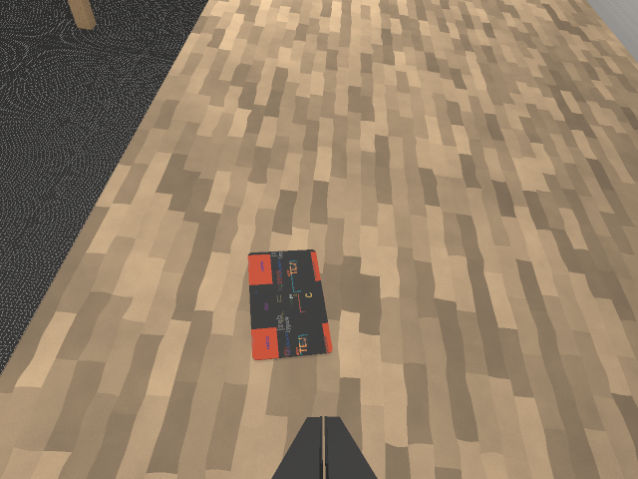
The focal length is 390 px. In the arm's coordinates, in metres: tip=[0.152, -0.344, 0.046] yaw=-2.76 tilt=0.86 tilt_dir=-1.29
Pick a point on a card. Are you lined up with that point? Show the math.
Card: at (287, 305)
Going straight down, the gripper lands at: (305, 458)
Offset right in the picture ~ -0.015 m
Offset up in the picture ~ 0.098 m
Picture right, in the arm's axes = (cos(yaw), sin(yaw)) = (cos(-2.76), sin(-2.76)) = (-0.928, -0.372)
Picture up, in the arm's axes = (-sin(yaw), cos(yaw)) = (0.372, -0.928)
Move = offset right * picture right + offset up * picture up = -0.015 * (-0.928, -0.372) + 0.098 * (0.372, -0.928) = (0.050, -0.085) m
New position = tip + move = (0.152, -0.344) + (0.050, -0.085) = (0.202, -0.429) m
Length of the move = sqrt(0.050**2 + (-0.085)**2) = 0.099 m
Lined up (within 0.02 m)? 0.099 >= 0.02, so no
